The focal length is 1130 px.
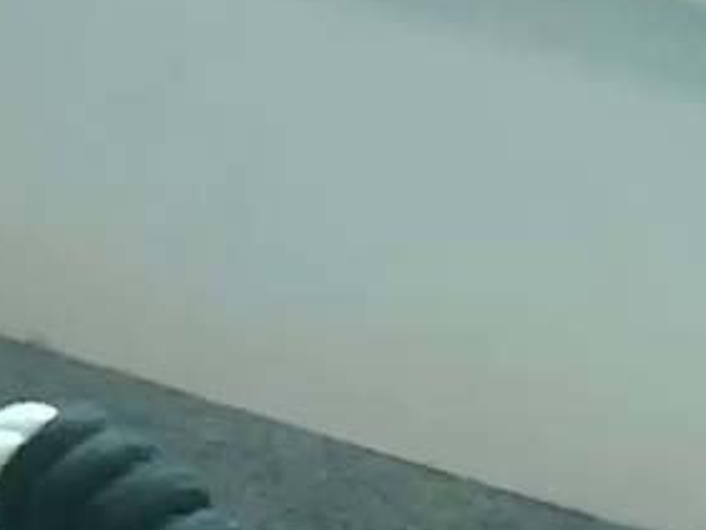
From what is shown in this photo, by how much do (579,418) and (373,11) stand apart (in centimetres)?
21.2

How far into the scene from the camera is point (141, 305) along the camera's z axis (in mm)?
557

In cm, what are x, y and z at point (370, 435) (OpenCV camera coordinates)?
(0.9, 8.5, 56.1)

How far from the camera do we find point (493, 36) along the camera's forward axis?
0.486 m

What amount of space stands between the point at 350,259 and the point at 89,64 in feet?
0.488

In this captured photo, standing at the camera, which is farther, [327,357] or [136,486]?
[327,357]

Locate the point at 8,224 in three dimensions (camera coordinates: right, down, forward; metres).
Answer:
(-0.169, -0.020, 0.553)

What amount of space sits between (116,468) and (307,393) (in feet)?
1.494

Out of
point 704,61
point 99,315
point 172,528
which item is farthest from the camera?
point 99,315

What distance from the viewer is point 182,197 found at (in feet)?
1.751

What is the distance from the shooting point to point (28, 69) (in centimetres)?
52.3

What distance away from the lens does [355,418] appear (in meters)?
0.559

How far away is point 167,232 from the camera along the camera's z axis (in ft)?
1.775

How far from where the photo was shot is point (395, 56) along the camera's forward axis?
0.495 meters

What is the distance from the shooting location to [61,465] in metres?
0.105

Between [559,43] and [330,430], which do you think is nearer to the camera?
[559,43]

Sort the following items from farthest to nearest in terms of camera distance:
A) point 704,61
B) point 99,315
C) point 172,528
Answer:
point 99,315, point 704,61, point 172,528

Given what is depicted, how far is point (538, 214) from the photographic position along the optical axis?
1.673ft

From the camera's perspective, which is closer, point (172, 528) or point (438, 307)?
point (172, 528)

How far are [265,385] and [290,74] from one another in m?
0.155

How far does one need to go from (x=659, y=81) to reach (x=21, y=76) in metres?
0.283

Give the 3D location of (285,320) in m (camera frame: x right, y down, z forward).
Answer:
(-0.033, 0.027, 0.547)
